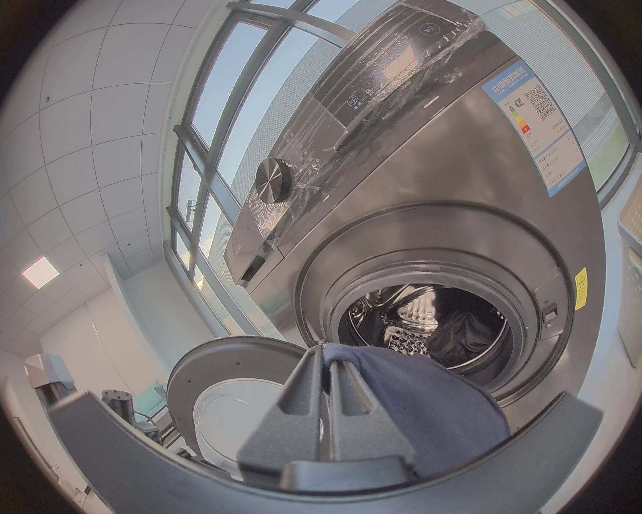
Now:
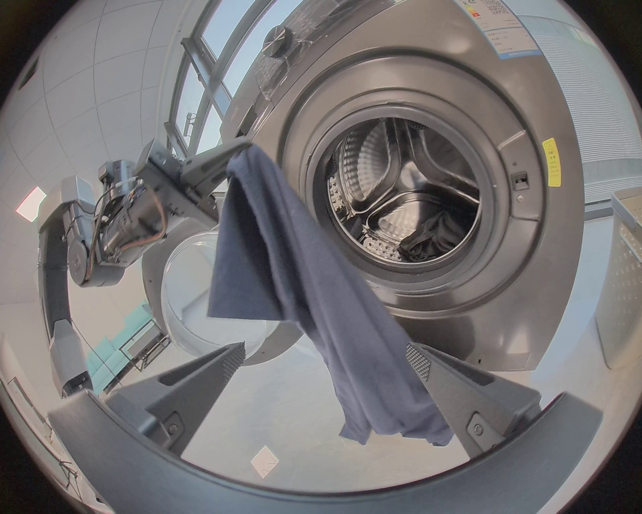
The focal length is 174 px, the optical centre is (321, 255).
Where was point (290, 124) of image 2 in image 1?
[305, 275]
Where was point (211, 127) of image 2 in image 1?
[211, 214]
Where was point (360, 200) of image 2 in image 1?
[377, 295]
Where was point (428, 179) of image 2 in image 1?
hidden
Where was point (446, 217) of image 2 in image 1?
[471, 319]
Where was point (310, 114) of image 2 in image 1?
[326, 268]
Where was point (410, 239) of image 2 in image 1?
[439, 346]
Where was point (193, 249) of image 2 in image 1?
[222, 395]
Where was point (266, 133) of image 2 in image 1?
[278, 278]
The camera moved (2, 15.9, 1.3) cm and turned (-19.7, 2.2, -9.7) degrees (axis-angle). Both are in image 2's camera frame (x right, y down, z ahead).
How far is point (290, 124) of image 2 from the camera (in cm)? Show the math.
Same point in image 1: (305, 275)
Lens distortion: too large to triangulate
Depth ≈ 25.4 cm
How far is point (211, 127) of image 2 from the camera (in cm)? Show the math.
Same point in image 1: (211, 214)
Lens distortion: too large to triangulate
Depth ≈ 142.8 cm
